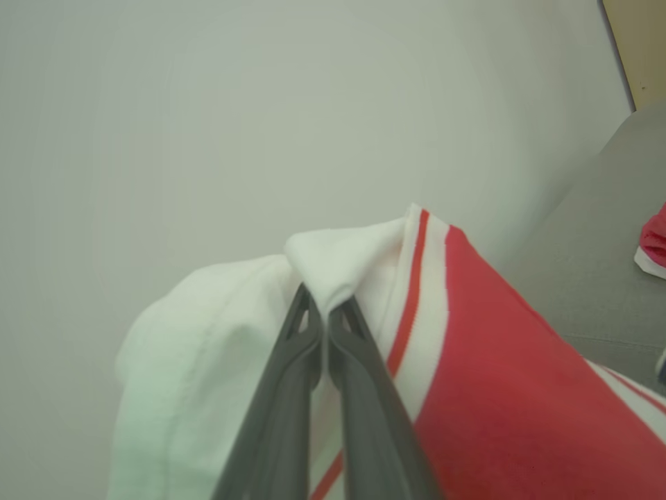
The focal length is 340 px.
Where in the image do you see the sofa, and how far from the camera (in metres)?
(586, 292), 0.538 metres

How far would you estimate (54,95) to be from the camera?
1.343 ft

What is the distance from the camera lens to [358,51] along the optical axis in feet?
2.143

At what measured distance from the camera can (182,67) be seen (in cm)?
49.3

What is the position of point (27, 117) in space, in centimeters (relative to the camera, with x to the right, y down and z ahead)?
(-37.9, -16.5, 39.3)

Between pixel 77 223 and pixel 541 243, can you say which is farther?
pixel 541 243

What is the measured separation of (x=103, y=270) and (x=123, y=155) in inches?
6.38

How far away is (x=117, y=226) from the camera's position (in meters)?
0.456

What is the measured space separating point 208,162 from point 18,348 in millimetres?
348

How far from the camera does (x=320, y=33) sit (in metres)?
0.612

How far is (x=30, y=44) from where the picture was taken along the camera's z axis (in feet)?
1.266

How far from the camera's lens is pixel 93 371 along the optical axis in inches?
16.99

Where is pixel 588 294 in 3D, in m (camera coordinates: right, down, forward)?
(0.406, 0.070, 0.532)

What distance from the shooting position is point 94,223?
445 millimetres

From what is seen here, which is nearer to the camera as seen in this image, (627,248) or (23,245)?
(23,245)

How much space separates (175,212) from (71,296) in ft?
0.565

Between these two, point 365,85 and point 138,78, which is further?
point 365,85

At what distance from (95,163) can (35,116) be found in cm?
8.4
